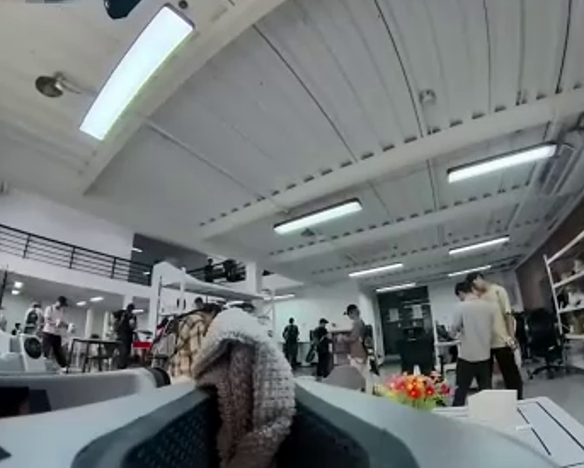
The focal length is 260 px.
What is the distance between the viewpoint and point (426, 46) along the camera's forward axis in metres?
1.660

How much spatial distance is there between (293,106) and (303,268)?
381.1 cm

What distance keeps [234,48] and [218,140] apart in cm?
98.2

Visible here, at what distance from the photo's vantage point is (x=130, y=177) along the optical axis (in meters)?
2.742

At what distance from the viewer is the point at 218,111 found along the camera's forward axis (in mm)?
2100

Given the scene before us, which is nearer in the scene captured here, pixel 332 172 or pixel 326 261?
pixel 332 172

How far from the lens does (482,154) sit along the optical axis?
9.326 ft

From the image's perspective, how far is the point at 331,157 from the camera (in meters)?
2.845

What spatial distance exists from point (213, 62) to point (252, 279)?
3895mm

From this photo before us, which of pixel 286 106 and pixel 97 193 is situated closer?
pixel 286 106

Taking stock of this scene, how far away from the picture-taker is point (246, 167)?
2.877m

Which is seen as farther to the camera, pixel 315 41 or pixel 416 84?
pixel 416 84

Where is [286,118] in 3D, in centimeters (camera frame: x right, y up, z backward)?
(-2.8, 106.4, -227.6)

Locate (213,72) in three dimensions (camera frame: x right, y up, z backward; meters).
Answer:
(-0.560, 1.251, -1.739)

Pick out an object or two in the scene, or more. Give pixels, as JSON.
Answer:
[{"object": "bunched grey-beige cloth", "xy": [247, 416]}]

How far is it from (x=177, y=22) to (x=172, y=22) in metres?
0.027

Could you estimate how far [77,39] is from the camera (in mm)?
1188

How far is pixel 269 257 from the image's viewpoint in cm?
530.3
